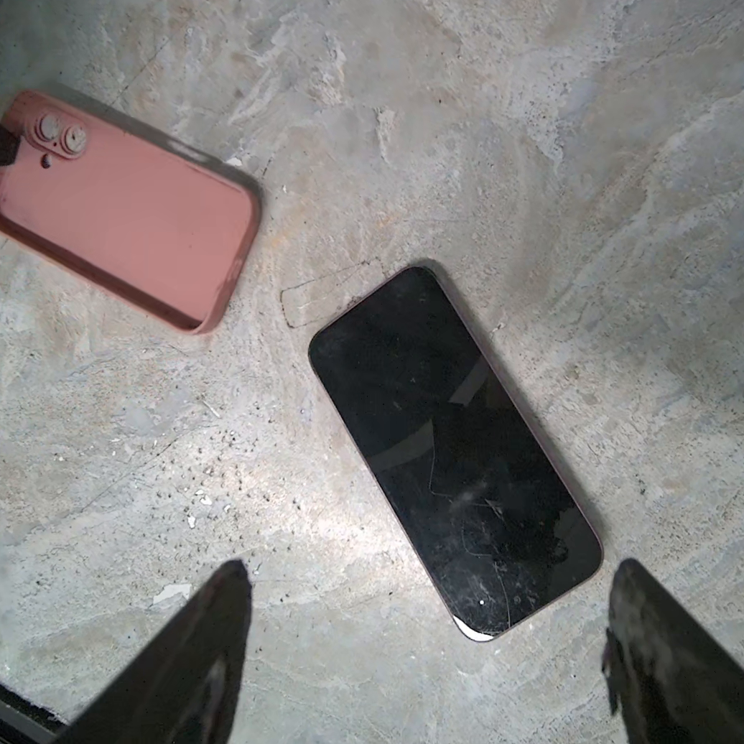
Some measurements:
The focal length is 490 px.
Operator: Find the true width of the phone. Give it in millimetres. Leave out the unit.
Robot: 71
